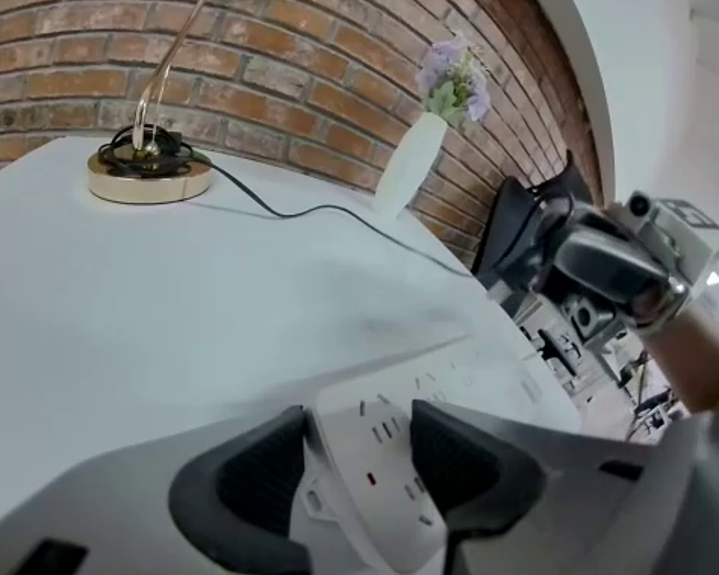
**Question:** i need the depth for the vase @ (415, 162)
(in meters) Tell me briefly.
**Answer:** 0.380 m from the camera.

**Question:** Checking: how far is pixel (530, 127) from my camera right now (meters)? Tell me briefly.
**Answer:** Pixel (530, 127) sits about 0.551 m away.

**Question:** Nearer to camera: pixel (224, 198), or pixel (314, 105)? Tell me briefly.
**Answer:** I'd say pixel (224, 198).

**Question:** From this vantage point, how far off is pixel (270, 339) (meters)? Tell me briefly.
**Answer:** Estimated at 0.141 m.

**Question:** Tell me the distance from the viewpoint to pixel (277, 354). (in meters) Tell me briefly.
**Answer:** Looks like 0.135 m.

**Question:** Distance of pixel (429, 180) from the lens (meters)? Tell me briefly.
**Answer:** It's about 0.586 m away.

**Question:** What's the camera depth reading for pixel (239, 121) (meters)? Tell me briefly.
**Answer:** That's 0.335 m.

